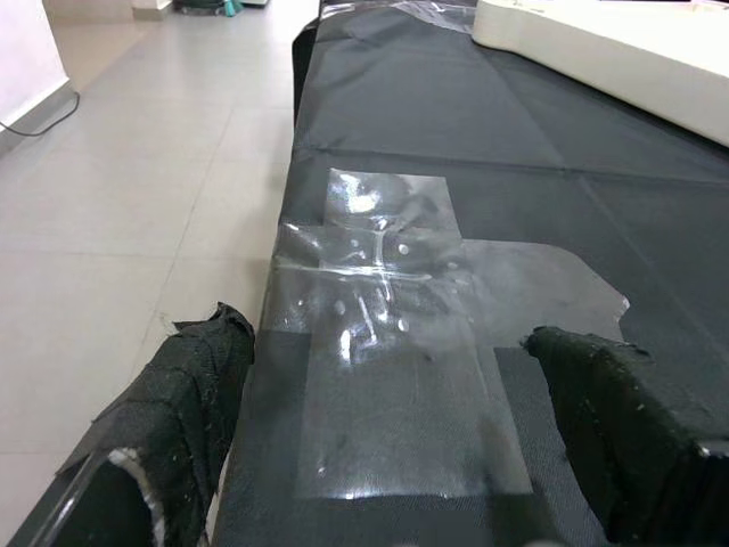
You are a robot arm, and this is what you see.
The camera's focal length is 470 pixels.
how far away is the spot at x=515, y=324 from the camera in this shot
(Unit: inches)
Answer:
Approximately 6in.
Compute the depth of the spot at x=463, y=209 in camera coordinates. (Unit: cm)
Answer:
About 21cm from the camera.
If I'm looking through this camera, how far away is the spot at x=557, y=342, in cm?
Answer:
Roughly 9cm from the viewpoint.
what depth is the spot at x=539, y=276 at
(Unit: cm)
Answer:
Around 18cm.
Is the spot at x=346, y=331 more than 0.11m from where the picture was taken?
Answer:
yes
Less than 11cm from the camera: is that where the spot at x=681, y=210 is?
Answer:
no
